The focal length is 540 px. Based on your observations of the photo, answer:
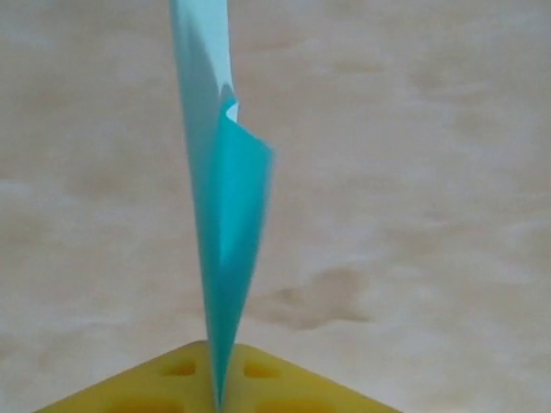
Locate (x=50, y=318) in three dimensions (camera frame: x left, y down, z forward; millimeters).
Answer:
(99, 50, 230)

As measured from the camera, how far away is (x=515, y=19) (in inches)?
9.86

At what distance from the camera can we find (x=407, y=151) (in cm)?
24.9

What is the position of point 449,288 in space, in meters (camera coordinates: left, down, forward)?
(-0.080, 0.038, 0.259)

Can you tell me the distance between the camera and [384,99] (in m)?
0.24

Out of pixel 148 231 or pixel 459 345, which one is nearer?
pixel 148 231

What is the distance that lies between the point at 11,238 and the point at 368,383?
0.573ft

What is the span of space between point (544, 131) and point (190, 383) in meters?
0.24

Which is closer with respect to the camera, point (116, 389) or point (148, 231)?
point (116, 389)

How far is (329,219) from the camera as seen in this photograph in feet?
0.81

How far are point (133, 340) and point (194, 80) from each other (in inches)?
4.69

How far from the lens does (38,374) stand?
232 millimetres

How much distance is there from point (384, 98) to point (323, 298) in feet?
0.31

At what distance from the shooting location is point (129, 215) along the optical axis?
231mm

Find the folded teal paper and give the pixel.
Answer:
[223, 212]

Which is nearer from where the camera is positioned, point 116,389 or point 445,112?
point 116,389

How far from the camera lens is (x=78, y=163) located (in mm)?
225

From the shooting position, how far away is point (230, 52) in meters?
0.23
